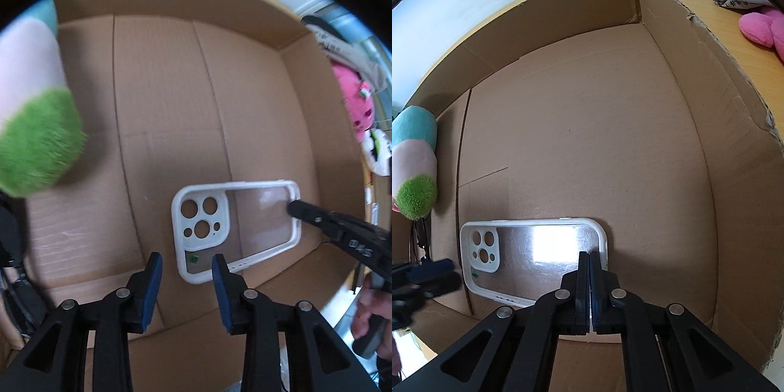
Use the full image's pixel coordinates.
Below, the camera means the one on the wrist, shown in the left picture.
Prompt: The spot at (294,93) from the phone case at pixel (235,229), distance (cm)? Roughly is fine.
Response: roughly 21 centimetres

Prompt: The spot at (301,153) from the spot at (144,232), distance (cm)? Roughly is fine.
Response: roughly 20 centimetres

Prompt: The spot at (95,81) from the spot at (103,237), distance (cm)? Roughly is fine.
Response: roughly 12 centimetres

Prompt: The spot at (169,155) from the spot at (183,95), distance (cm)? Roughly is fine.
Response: roughly 6 centimetres

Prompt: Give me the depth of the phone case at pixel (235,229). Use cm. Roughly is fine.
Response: roughly 16 centimetres

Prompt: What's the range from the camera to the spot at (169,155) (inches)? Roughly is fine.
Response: roughly 5 inches

